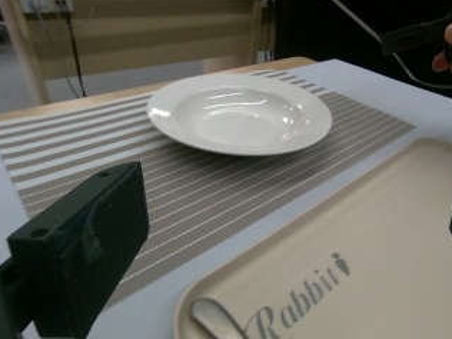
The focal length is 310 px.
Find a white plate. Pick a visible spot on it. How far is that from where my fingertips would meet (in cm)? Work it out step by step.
Where the fingertips would meet: pixel (293, 173), depth: about 11.2 cm
White plate: pixel (231, 113), depth: about 41.1 cm
Ahead = object depth - fingertip depth = 41.1 - 11.2 = 29.9 cm
Right of the fingertips: about -5.6 cm
Down from the fingertips: about -7.3 cm
Total distance = sqrt(ahead^2 + right^2 + down^2) = sqrt(29.9^2 + (-5.6)^2 + (-7.3)^2) = 31.3 cm
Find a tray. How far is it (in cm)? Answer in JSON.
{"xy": [364, 272], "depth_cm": 22.9}
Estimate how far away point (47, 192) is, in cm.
26.7
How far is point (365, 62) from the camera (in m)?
1.251
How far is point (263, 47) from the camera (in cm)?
201.5
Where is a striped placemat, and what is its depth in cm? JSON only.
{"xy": [213, 192], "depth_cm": 29.0}
